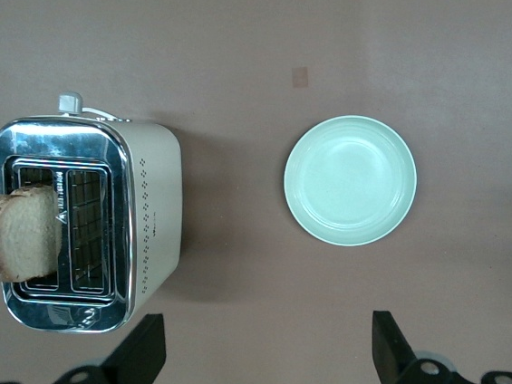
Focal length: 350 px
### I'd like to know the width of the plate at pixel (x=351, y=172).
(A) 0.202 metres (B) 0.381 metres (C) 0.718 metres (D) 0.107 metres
(A) 0.202 metres

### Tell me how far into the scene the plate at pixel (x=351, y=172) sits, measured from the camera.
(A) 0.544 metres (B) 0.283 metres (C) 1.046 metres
(A) 0.544 metres

